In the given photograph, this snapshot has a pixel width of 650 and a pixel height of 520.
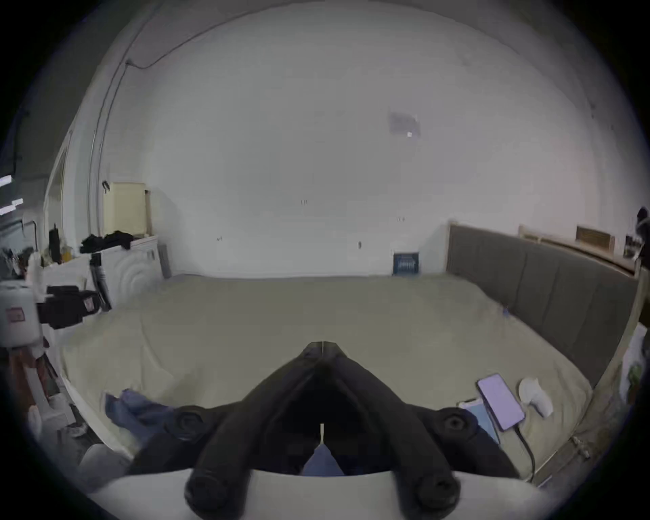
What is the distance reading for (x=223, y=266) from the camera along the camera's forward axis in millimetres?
1292

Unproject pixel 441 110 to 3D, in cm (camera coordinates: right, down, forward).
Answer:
(82.9, -106.0, 92.0)

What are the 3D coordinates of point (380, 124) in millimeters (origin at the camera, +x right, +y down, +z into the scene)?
(356, -868, 1002)

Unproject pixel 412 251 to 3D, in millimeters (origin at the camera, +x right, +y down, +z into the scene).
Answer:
(574, -60, 1181)

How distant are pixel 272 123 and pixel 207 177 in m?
0.605

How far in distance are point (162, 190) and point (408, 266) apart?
6.725ft

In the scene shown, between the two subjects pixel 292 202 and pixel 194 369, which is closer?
pixel 194 369

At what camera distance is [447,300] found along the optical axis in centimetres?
71.5

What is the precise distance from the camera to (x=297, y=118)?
1.024 meters

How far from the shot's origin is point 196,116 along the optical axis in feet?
3.377

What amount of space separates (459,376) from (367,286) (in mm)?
657

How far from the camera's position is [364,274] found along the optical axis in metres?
1.236

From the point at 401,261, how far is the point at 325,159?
81.0 centimetres

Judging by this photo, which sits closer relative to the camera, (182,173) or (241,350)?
(241,350)

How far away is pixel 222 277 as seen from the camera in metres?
1.309

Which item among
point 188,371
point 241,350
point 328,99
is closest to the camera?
point 188,371

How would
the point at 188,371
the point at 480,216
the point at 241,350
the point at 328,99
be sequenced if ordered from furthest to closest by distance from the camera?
the point at 480,216 > the point at 328,99 > the point at 241,350 > the point at 188,371

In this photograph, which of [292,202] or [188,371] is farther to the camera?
[292,202]

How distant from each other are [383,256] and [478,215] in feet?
2.644

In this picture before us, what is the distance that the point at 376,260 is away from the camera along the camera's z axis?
3.973 feet

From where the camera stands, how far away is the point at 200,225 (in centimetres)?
123.5

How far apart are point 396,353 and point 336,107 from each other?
135.7 centimetres

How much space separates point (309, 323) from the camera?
66.6 centimetres
